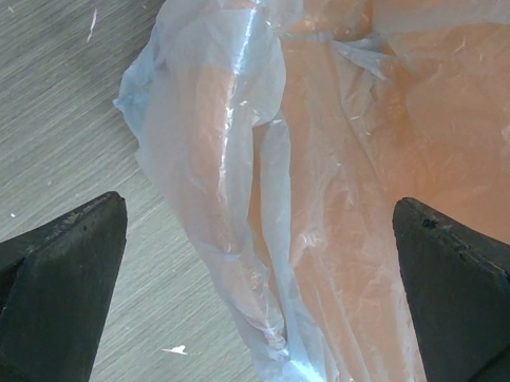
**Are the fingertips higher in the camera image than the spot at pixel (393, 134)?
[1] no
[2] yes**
1

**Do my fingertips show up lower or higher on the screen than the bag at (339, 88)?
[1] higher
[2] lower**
2

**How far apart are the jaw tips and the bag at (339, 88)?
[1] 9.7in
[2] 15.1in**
1

